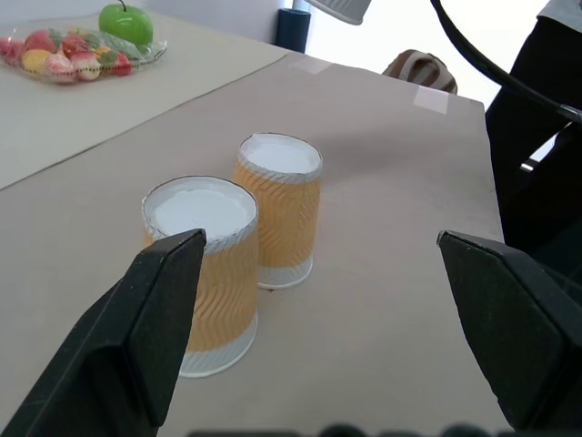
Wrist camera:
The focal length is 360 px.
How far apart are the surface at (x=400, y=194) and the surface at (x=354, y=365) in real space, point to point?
About 21 cm.
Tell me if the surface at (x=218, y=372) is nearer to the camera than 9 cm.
No.
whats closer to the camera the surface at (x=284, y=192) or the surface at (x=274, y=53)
The surface at (x=284, y=192).
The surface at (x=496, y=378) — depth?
About 7 cm.
